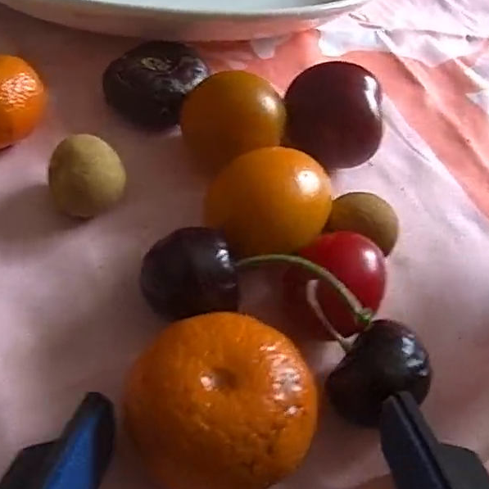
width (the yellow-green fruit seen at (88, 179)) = 0.024 m.
